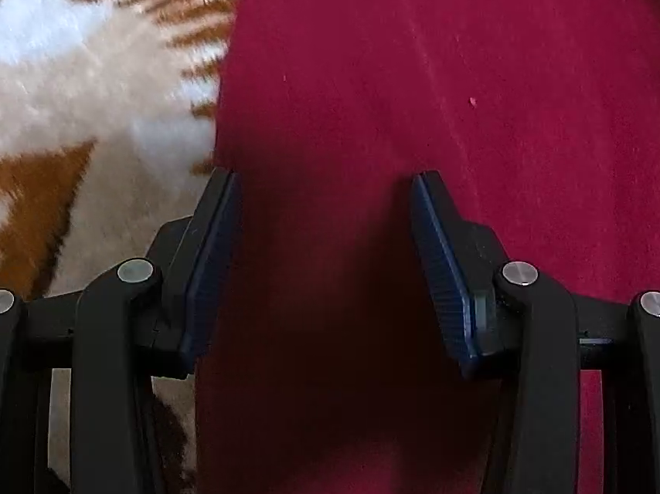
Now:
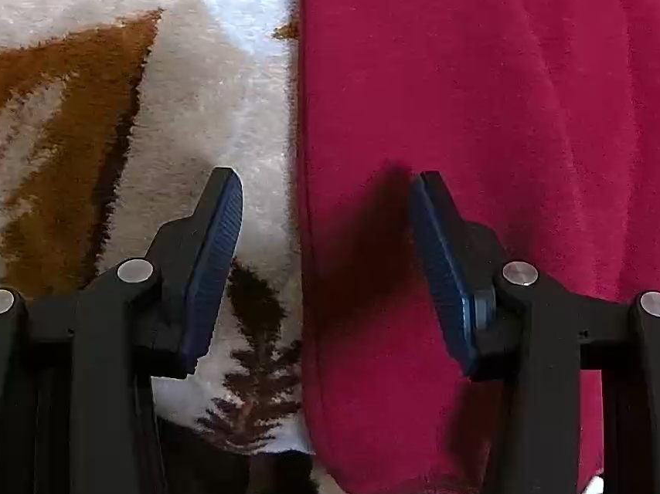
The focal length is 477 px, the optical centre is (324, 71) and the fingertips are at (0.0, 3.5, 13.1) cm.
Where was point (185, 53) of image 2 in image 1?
[112, 183]
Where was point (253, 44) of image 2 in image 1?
[171, 179]
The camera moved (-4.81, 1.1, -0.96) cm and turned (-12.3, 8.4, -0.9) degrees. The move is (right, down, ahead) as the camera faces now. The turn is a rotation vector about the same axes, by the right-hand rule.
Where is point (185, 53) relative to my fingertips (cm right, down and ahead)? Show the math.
Match in image 1: (112, 183)
Lens distortion: too large to triangulate
Depth by eye ≈ 14.6 cm
Right of the camera ≈ -4.4 cm
Down from the camera ≈ -0.6 cm
From the fingertips = (right, down, depth) - fingertips = (-4.4, -0.6, 14.6) - (0.0, 3.5, 13.1) = (-4.4, -4.1, 1.5) cm
Would closing now pinch that exact spot? no
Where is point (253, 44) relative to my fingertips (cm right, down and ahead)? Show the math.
Match in image 1: (171, 179)
Lens distortion: small
With the camera's turn undone = (171, 179) rotated by (12.3, -8.4, 0.9) degrees = (93, 75)
Parallax in x = 93 - 253 = -160 px
Pixels from centre = 93 - 324 = -231 px
Depth = (focal length · move right - pixels from centre · move ahead) / parallax = (477 · (-4.81) - (-231) · (-0.96)) / (-160) = (-2294.37 - 221.76) / (-160) = -2516.13 / (-160) = 15.7 cm
Right of the camera = (x - centre x) · depth / focal length = (253 - 324) · 15.7 / 477 = -2.3 cm
Down from the camera = (y - centre y) · depth / focal length = (44 - 71) · 15.7 / 477 = -0.9 cm
From the fingertips = (right, down, depth) - fingertips = (-2.3, -0.9, 15.7) - (0.0, 3.5, 13.1) = (-2.3, -4.4, 2.6) cm
Would closing now pinch that exact spot? no
